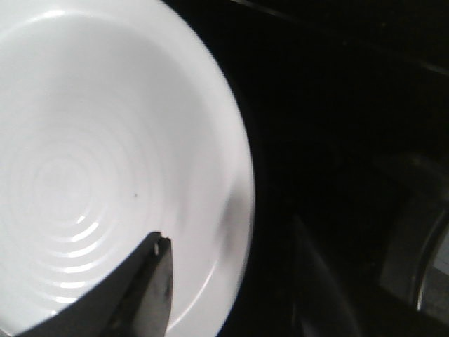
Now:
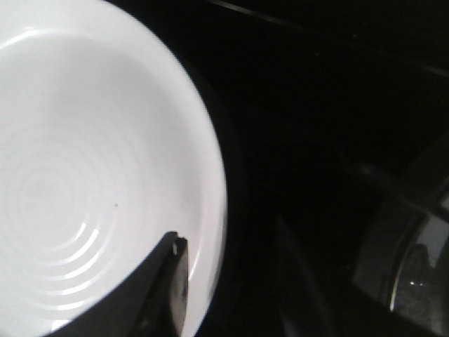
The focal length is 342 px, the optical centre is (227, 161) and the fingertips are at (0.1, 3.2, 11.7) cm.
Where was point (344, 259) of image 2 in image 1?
[369, 253]
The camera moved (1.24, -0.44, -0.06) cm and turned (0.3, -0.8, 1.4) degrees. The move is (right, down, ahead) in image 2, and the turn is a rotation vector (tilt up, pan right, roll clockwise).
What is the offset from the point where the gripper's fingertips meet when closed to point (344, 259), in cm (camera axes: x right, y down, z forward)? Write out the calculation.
In image 1: (369, 253)
Lens distortion: small
With the camera's turn undone = (369, 253) rotated by (-0.3, 0.8, -1.4) degrees = (377, 252)
Shift in x = 377 - 344 = 33 px
Pixels from centre = 377 - 227 = 150 px
Depth = (focal length * move right - pixels from centre * move ahead) / shift = (342 * 1.24 - 150 * (-0.06)) / 33 = (424.08 - (-9)) / 33 = 433.08 / 33 = 13.1 cm
Right of the camera = (x - centre x) * depth / focal length = (344 - 227) * 13.1 / 342 = 4.5 cm
Down from the camera = (y - centre y) * depth / focal length = (259 - 161) * 13.1 / 342 = 3.8 cm
From the fingertips = (right, down, depth) - fingertips = (4.5, 3.8, 13.1) - (0.1, 3.2, 11.7) = (4.4, 0.6, 1.4) cm
Is that point where the fingertips would close? maybe
